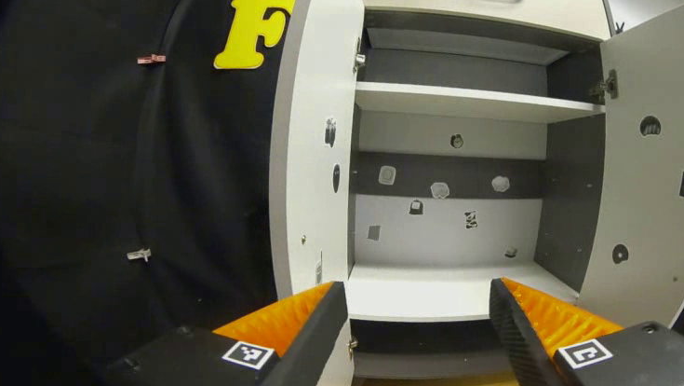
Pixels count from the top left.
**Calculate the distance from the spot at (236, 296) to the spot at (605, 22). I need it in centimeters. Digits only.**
121.0

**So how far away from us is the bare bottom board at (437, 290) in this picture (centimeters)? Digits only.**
59.0

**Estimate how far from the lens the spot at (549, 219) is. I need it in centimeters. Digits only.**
58.6

